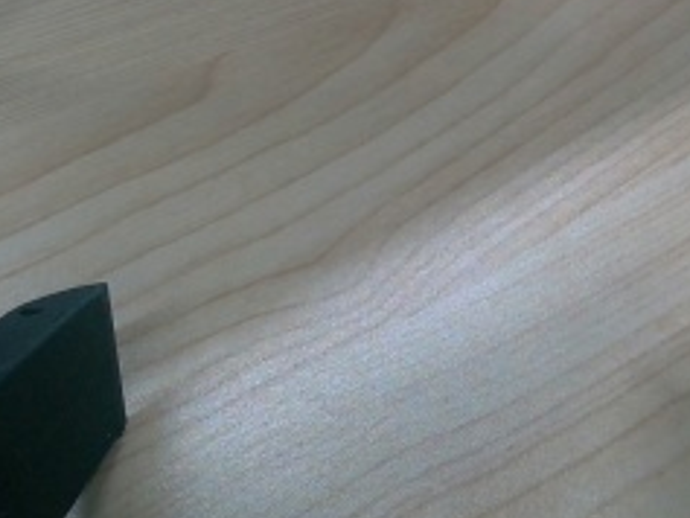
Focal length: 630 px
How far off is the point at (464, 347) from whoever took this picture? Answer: about 13.9 centimetres
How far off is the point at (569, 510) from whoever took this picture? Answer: about 11.7 centimetres
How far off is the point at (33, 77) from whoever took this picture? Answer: about 20.0 centimetres
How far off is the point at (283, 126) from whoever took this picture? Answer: about 18.3 centimetres
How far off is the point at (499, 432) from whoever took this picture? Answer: about 12.7 centimetres
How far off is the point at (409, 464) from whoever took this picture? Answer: about 12.4 centimetres
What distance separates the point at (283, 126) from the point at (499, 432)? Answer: about 10.4 centimetres
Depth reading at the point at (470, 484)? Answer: about 12.1 centimetres
